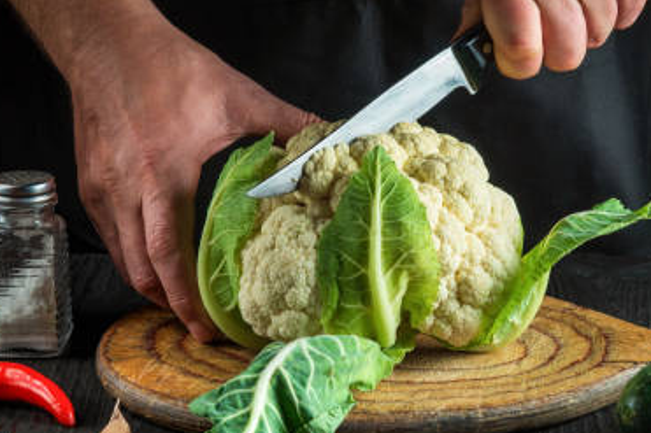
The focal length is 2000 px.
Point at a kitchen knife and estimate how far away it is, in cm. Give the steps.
Location: (399, 102)
Edges: (251, 197), (490, 44)
Apparent size = sqrt((490 - 251)^2 + (197 - 44)^2) = 284 px
True size: about 16.3 cm
Depth = focal length * true size / apparent size = 2000 * 16.3 / 284 = 114.8 cm
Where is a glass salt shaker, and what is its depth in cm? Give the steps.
Location: (25, 267)
Edges: (21, 170), (30, 354)
Apparent size = sqrt((30 - 21)^2 + (354 - 170)^2) = 184 px
True size: about 10.5 cm
Depth = focal length * true size / apparent size = 2000 * 10.5 / 184 = 114.1 cm
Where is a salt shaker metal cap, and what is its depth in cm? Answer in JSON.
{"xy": [21, 190], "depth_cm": 113.1}
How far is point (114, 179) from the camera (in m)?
1.171
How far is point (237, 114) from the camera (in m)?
1.176
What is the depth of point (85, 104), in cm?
119.8
